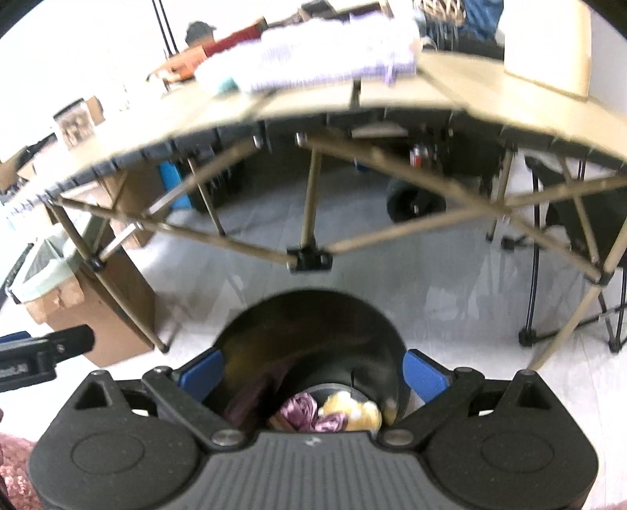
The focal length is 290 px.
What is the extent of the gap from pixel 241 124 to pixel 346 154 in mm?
102

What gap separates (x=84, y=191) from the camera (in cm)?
74.5

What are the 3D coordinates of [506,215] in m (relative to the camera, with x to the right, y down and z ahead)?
(0.179, -0.062, 0.225)

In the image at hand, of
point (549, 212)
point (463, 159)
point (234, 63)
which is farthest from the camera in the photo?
point (463, 159)

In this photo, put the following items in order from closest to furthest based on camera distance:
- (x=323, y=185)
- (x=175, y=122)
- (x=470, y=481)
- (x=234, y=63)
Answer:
(x=470, y=481) < (x=175, y=122) < (x=234, y=63) < (x=323, y=185)

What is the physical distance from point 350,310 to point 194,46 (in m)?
1.016

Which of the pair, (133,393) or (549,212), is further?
(549,212)

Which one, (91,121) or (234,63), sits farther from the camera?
(91,121)

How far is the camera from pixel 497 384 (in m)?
0.075

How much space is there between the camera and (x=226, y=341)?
0.329 metres

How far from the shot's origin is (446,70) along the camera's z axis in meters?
0.220

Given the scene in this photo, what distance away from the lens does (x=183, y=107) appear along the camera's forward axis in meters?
0.228

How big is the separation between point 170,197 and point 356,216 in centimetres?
66.6

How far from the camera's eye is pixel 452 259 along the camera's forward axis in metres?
0.712

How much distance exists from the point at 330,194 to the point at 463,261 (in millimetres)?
509

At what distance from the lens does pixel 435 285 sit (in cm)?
66.6

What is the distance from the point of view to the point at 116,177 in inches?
30.34

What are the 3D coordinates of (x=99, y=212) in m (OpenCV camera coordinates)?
(-0.290, -0.095, 0.305)

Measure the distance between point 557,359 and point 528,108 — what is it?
1.979ft

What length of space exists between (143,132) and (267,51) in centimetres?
12.7

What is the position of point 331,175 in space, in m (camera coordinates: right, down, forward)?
(0.063, -0.414, 1.080)

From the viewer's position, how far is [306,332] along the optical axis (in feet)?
1.336

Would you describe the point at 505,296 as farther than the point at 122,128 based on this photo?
Yes
